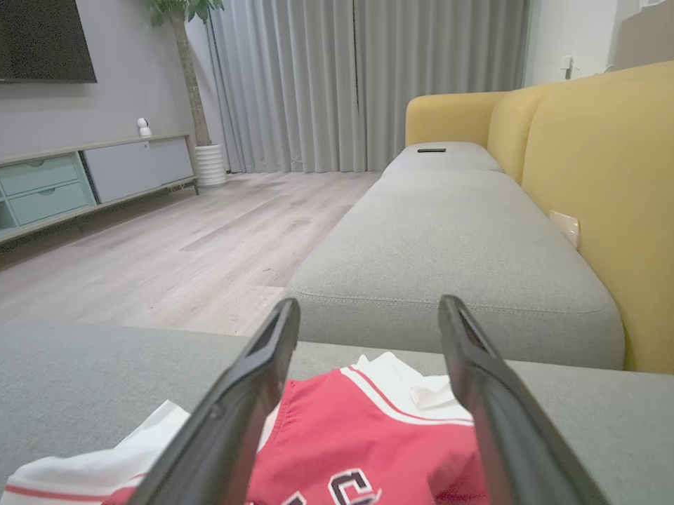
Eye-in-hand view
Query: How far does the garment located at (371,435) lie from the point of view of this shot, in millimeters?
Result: It's 224 mm away.
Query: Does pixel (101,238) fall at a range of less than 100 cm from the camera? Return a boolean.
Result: false
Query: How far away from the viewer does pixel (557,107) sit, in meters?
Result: It's 1.015 m away.
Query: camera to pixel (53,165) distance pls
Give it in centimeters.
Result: Close to 197.1 cm.
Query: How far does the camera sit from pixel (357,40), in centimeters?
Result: Roughly 334.1 cm from the viewpoint.
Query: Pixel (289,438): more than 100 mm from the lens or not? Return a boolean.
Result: true
